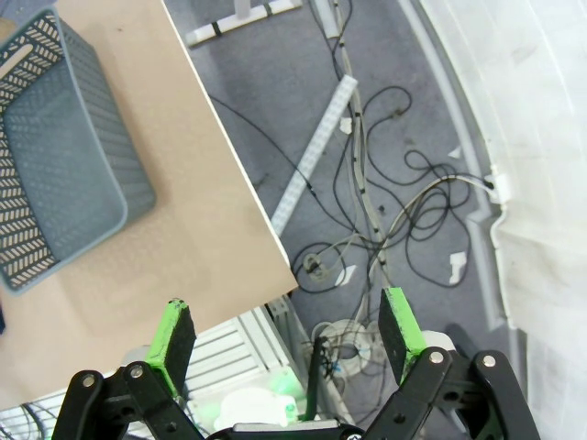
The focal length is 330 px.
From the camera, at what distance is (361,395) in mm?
1526

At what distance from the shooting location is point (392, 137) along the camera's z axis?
1351mm

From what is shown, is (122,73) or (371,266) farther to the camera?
(371,266)

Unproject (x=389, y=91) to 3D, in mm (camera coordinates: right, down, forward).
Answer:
(419, -597, 1317)

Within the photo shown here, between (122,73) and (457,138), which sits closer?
(122,73)

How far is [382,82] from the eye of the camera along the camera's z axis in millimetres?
1308

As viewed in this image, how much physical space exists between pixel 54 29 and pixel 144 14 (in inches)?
5.32

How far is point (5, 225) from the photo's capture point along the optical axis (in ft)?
1.082

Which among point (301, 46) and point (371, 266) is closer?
point (301, 46)

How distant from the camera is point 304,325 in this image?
1.445 meters

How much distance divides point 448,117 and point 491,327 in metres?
1.155

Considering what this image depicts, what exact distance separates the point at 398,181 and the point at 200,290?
45.13 inches

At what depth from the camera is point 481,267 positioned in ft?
4.916

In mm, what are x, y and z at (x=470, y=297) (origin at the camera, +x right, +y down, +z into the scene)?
(913, 353, 1522)

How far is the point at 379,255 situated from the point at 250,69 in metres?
0.963

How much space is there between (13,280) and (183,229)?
0.814ft

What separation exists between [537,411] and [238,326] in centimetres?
215.6

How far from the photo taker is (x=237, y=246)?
437 millimetres

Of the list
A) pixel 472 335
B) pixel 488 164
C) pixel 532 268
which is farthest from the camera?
pixel 472 335

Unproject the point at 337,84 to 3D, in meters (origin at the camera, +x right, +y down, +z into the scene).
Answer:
(0.185, -0.602, 1.292)

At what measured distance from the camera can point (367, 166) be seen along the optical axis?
135.9 centimetres

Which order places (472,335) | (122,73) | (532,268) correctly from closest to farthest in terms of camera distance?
(122,73) < (532,268) < (472,335)

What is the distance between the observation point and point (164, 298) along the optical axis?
439mm
